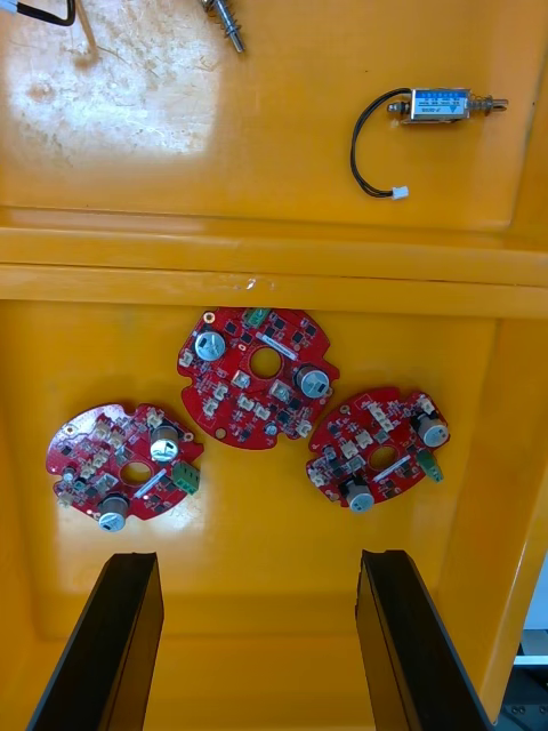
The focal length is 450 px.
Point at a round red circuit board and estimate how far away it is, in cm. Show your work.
Pixel: (225, 394)
Edges: (192, 379), (335, 379)
Apparent size = 335 - 192 = 143 px
Real size ≈ 8.6 cm
Distance from the camera = focal length × real size / apparent size = 450 × 8.6 / 143 = 27.1 cm
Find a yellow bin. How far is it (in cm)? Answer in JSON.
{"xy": [131, 174], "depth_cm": 23.5}
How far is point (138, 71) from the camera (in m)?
0.22
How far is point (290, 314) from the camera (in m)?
0.26
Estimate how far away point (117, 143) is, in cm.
23.0
